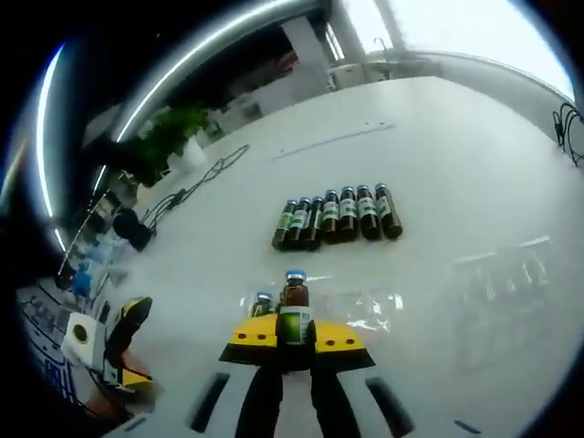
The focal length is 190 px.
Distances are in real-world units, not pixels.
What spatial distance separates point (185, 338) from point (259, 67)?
4620 millimetres

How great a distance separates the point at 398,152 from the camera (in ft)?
0.852

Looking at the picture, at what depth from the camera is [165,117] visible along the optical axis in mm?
544

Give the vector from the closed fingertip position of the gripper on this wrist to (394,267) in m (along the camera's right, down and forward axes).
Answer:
(0.070, -0.017, 0.026)

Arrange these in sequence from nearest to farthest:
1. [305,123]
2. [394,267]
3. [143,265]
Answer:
[394,267]
[143,265]
[305,123]

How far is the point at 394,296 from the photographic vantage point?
0.137 metres

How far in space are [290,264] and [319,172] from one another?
0.546 ft

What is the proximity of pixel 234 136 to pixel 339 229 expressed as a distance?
0.858 meters

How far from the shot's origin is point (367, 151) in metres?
0.292

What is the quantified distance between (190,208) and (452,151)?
572 millimetres

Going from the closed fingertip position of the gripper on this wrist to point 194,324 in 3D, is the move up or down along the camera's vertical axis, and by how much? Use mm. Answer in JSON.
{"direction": "down", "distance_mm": 70}

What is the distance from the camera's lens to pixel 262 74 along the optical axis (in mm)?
3161

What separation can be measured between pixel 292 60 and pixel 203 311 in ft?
14.842

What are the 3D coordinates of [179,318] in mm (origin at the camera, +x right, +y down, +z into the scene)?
(-172, 131, 208)

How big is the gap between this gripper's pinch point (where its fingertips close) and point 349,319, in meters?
0.036

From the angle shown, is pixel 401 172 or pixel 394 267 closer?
pixel 394 267

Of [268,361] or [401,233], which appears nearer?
[268,361]

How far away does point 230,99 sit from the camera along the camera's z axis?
11.455 ft

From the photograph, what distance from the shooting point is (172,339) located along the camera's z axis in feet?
0.610

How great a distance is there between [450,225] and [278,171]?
0.305 meters

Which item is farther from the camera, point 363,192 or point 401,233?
point 363,192

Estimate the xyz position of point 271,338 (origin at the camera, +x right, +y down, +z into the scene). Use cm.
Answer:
(-1.4, 5.3, 7.9)

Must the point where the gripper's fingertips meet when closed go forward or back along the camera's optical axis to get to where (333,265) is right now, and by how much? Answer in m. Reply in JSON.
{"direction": "forward", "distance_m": 0.054}

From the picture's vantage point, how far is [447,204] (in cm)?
16.8

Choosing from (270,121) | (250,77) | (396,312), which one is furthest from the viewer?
(250,77)

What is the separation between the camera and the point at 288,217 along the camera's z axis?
229 mm

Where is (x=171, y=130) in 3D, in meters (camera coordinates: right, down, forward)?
(-0.518, -0.374, 0.566)
